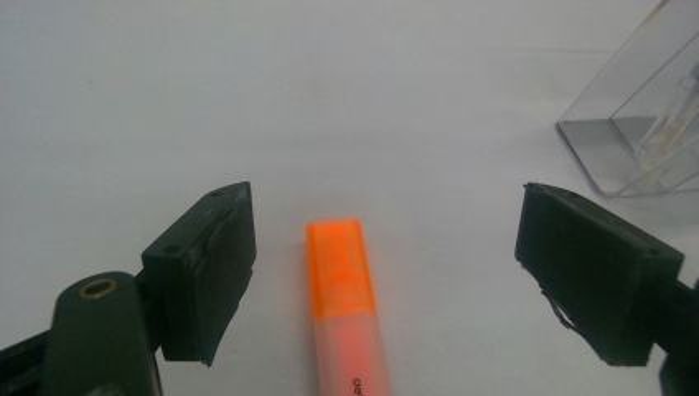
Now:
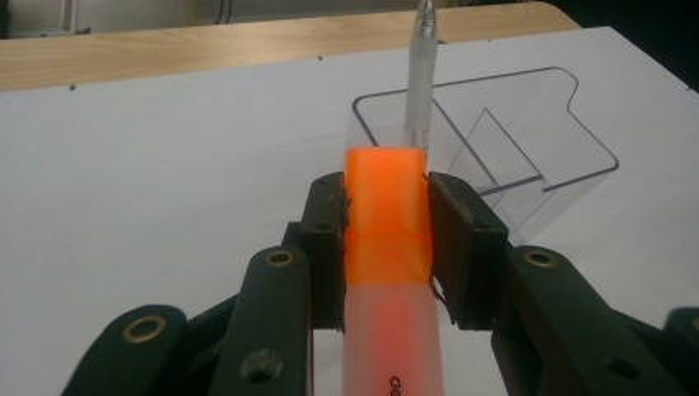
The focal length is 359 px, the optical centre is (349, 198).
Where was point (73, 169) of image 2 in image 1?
[310, 35]
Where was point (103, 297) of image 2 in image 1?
[354, 141]
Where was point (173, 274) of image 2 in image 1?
[413, 136]
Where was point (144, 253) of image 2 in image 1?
[384, 113]
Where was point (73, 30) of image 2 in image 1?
out of view
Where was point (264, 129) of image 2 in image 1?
[476, 33]
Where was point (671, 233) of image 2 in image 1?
out of view
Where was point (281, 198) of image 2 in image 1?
[502, 94]
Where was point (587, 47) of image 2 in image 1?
out of view
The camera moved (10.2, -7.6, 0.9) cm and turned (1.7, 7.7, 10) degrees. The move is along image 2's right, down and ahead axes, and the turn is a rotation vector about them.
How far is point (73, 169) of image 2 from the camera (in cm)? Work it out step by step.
Match in image 1: (310, 35)
Lens distortion: small
Without the rotation = (310, 35) rotated by (-1.7, -7.7, -10) degrees = (234, 57)
Shift in x = 234 − 73 = 161 px
Pixels from centre = 234 − 349 = -115 px
Depth = (focal length × move right − pixels from centre × move ahead) ÷ shift = (359 × 10.2 − (-115) × 0.9) ÷ 161 = (3661.8 − (-103.5)) ÷ 161 = 3765.3 ÷ 161 = 23.4 cm
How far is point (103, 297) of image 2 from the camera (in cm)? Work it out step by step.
Match in image 1: (354, 141)
Lens distortion: small
Without the rotation = (354, 141) rotated by (-1.7, -7.7, -10) degrees = (297, 156)
Shift in x = 297 − 103 = 194 px
Pixels from centre = 297 − 349 = -52 px
Depth = (focal length × move right − pixels from centre × move ahead) ÷ shift = (359 × 10.2 − (-52) × 0.9) ÷ 194 = (3661.8 − (-46.8)) ÷ 194 = 3708.6 ÷ 194 = 19.1 cm
